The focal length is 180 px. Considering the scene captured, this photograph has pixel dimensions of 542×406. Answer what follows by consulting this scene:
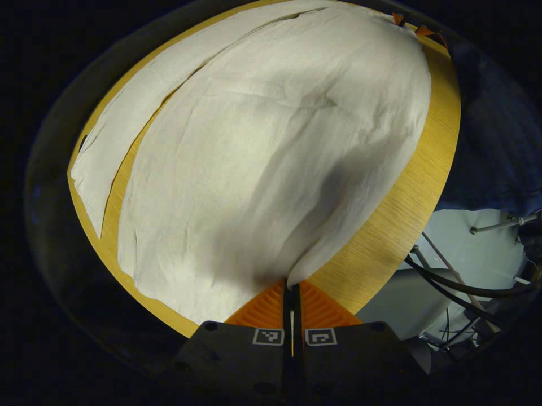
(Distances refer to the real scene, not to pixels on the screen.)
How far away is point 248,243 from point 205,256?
4.2 centimetres

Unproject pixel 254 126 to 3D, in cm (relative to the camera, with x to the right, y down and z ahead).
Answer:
(-1.4, -6.6, 12.7)

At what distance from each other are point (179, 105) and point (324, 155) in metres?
0.154

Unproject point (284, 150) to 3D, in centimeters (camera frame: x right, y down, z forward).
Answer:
(0.9, -4.2, 12.4)

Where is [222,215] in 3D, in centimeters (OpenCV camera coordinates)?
(-3.7, 1.1, 13.3)

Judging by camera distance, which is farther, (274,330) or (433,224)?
(433,224)

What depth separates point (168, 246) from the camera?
0.472ft

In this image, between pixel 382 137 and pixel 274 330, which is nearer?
pixel 274 330

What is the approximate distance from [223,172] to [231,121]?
0.160ft

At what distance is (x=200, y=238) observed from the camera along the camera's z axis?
0.137 metres

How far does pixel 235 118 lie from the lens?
13.0 cm

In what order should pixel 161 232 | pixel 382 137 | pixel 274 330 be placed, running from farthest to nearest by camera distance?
pixel 161 232
pixel 382 137
pixel 274 330

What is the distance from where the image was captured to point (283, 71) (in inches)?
4.79

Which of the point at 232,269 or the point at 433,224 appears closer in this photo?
the point at 232,269

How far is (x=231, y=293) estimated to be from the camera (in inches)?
5.29

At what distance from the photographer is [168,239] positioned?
14.4 cm

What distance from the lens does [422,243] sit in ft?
2.631

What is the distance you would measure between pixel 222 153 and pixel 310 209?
82 mm

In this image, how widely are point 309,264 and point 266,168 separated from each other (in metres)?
0.084

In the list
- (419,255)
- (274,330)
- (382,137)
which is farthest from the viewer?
(419,255)

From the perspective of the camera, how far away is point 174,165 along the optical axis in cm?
14.1

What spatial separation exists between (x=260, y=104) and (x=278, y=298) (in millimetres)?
165

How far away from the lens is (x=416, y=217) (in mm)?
103
